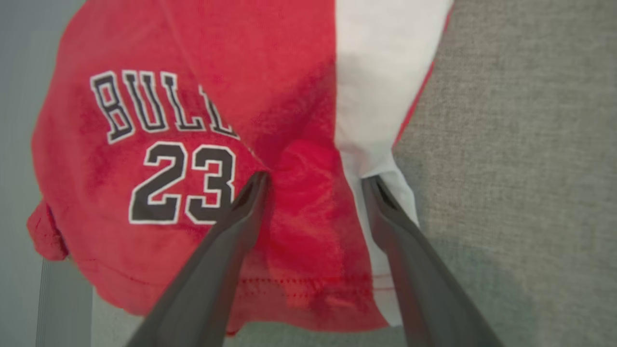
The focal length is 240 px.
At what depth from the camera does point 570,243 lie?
0.068 m
